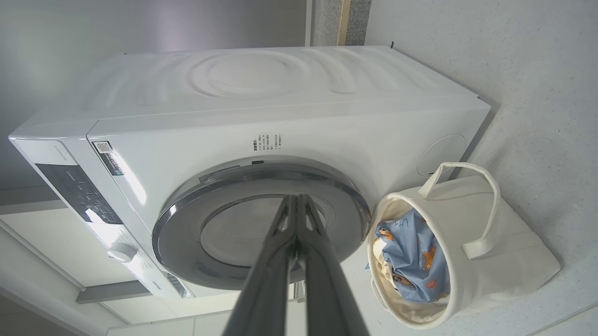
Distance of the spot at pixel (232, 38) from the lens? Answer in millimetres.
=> It's about 1148 millimetres away.
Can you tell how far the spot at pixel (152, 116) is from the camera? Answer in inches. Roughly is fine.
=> It's roughly 15 inches from the lens.
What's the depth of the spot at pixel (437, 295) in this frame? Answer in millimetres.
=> The depth is 428 millimetres.
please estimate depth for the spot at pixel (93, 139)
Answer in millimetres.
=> It's 363 millimetres away.
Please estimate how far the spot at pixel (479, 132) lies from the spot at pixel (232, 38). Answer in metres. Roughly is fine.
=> They're about 1.13 metres apart.
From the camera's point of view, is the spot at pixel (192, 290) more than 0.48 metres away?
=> yes
